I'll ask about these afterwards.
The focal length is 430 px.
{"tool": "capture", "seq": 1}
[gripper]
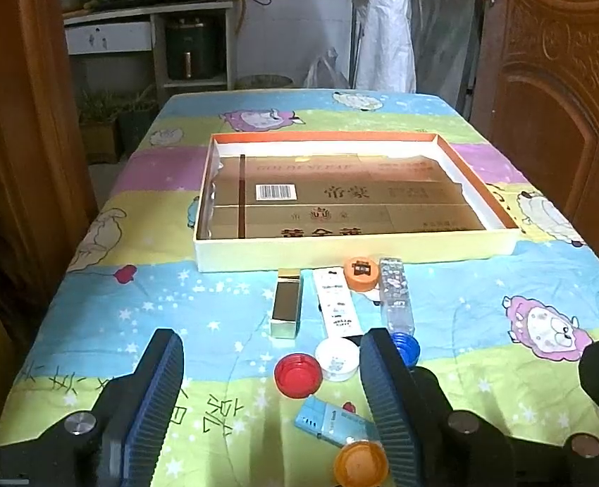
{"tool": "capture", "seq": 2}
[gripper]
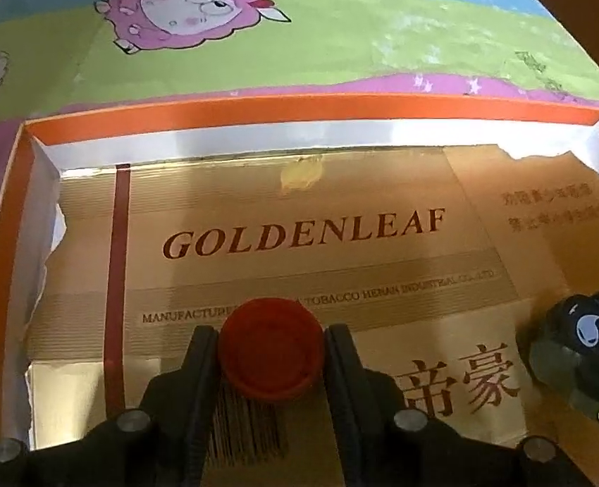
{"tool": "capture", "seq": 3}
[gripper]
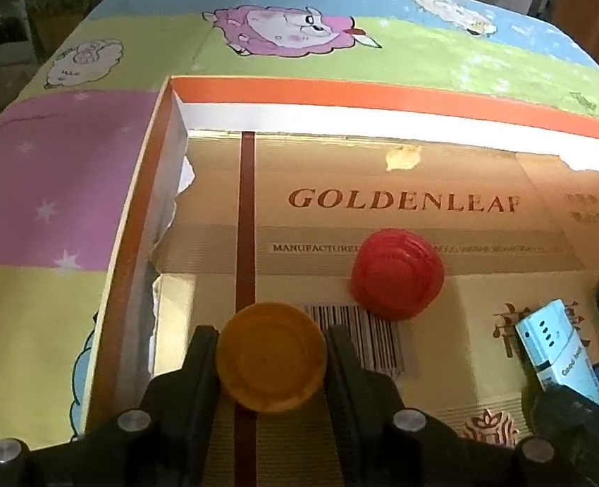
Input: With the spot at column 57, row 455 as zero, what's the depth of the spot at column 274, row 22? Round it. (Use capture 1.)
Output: About 200 cm further away.
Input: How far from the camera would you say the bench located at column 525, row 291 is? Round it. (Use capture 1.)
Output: Around 35 cm.
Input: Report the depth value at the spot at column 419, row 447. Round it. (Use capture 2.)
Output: About 7 cm.
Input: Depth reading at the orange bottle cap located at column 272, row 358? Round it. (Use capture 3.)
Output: About 11 cm from the camera.
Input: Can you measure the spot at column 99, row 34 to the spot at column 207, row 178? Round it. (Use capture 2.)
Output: Looks like 15 cm.
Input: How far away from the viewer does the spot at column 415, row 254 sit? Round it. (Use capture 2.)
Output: Approximately 16 cm.
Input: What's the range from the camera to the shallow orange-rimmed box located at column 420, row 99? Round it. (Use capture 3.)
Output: Close to 19 cm.
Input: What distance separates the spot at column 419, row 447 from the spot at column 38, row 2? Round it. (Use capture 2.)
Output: I get 37 cm.
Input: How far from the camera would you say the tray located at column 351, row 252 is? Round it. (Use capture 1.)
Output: 36 cm or so.
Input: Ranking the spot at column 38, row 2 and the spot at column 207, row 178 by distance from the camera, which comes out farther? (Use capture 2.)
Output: The spot at column 38, row 2.
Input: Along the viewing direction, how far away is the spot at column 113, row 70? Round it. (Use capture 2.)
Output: The camera is 21 cm from the spot at column 113, row 70.
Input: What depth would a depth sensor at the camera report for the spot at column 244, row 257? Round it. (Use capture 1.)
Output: 36 cm from the camera.
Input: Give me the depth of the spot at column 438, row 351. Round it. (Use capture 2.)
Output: Somewhere near 14 cm.
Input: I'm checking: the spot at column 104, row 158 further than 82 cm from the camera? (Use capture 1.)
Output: Yes
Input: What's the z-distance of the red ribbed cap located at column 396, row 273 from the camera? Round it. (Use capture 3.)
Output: Somewhere near 14 cm.
